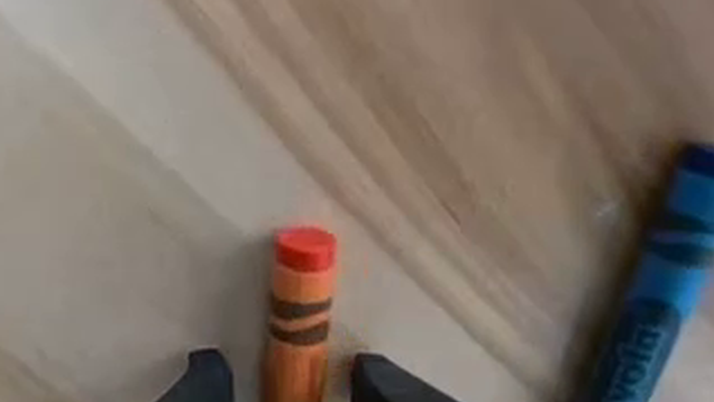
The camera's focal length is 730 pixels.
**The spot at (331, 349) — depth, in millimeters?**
106 mm

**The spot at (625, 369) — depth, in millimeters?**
110 mm

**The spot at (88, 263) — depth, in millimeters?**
94 mm

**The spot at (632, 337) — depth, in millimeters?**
109 mm

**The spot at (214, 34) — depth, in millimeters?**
88 mm

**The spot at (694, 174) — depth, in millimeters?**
103 mm

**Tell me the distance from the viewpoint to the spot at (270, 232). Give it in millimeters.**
98 mm

